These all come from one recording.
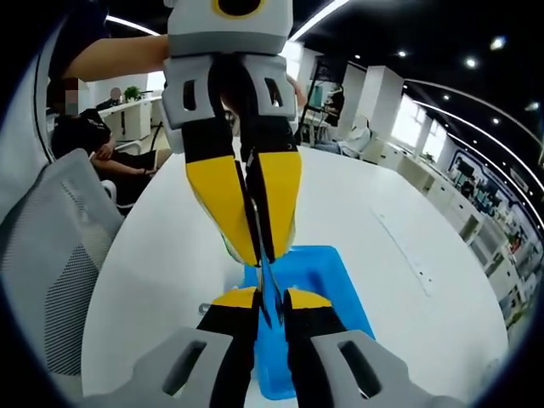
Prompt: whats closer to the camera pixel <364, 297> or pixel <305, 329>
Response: Between pixel <364, 297> and pixel <305, 329>, the lens is nearest to pixel <305, 329>.

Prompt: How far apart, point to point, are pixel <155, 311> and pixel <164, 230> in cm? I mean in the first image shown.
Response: Between pixel <155, 311> and pixel <164, 230>, the distance is 13.8 cm.

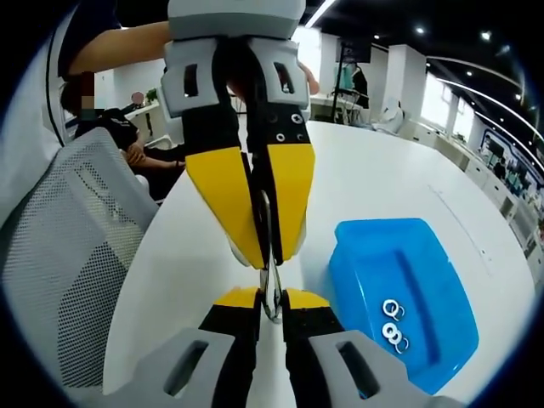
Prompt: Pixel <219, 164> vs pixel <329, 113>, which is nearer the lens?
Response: Pixel <219, 164> and pixel <329, 113> differ in depth, and the closer of them is pixel <219, 164>.

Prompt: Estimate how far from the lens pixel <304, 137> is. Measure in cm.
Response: The estimated depth of pixel <304, 137> from the camera is 7.3 cm.

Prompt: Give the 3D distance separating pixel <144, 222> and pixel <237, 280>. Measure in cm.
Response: Pixel <144, 222> and pixel <237, 280> sit about 17.0 cm from each other.

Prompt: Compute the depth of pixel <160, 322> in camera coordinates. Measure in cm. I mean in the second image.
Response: Looking through the camera, pixel <160, 322> is about 11.3 cm away.

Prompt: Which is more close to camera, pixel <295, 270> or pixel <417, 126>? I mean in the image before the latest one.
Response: Between pixel <295, 270> and pixel <417, 126>, the lens is nearest to pixel <295, 270>.

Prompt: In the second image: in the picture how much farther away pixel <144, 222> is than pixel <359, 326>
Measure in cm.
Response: From the viewpoint, pixel <144, 222> is farther than pixel <359, 326> by approximately 11.7 cm.

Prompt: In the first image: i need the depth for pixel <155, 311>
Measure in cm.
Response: Along the camera's viewing axis, pixel <155, 311> is 15.3 cm out.

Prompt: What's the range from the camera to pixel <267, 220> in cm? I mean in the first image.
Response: Looking through the camera, pixel <267, 220> is about 7.7 cm away.

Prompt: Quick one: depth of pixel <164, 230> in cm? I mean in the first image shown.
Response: The depth of pixel <164, 230> is 25.3 cm.

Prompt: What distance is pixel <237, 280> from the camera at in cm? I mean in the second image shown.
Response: The estimated depth of pixel <237, 280> from the camera is 15.8 cm.

